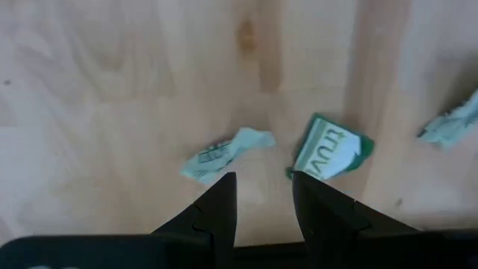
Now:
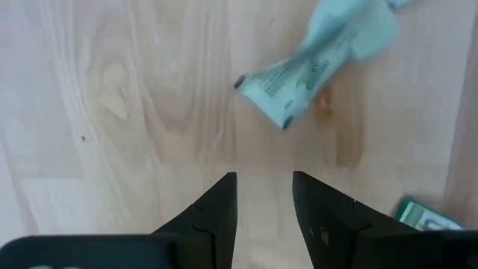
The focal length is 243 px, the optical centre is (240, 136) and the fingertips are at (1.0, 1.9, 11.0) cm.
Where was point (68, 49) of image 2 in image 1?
out of view
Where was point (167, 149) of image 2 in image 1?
[105, 87]
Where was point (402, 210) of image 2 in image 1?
[312, 125]
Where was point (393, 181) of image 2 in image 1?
[305, 102]
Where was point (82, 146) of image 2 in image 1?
[8, 91]
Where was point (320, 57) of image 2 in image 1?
out of view
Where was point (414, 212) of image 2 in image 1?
[320, 126]
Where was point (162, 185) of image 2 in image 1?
[106, 124]
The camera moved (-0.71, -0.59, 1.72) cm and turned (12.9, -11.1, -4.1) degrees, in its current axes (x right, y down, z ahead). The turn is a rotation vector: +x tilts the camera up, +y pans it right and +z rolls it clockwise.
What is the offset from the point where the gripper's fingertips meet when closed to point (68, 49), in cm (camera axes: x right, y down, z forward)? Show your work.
Match in image 1: out of view, so can't triangulate
Depth ≈ 11.7 cm
Right of the camera ≈ -8.4 cm
Down from the camera ≈ -4.3 cm
From the fingertips = (right, down, depth) − fingertips = (-8.4, -4.3, 11.7) − (1.0, 1.9, 11.0) = (-9.4, -6.2, 0.7) cm
Would the fingertips close on that exact spot? no
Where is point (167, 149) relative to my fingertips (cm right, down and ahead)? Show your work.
Match in image 1: (105, 87)
Lens distortion: small
Without the rotation = (105, 87) rotated by (-12.9, 11.1, 4.1) degrees = (165, 137)
Parallax in y = 137 − 149 = -12 px
Pixels from centre = 137 − 136 = 1 px
Depth = (focal length × move down − pixels from centre × move ahead) ÷ parallax = (243 × (-0.59) − 1 × 1.72) ÷ (-12) = (-143.37 − 1.72) ÷ (-12) = -145.09 ÷ (-12) = 12.1 cm
Right of the camera = (x − centre x) × depth ÷ focal length = (167 − 240) × 12.1 ÷ 243 = -3.6 cm
Down from the camera = (y − centre y) × depth ÷ focal length = (149 − 136) × 12.1 ÷ 243 = 0.6 cm
From the fingertips = (right, down, depth) − fingertips = (-3.6, 0.6, 12.1) − (1.0, 1.9, 11.0) = (-4.6, -1.3, 1.1) cm
Would the fingertips close on that exact spot? maybe
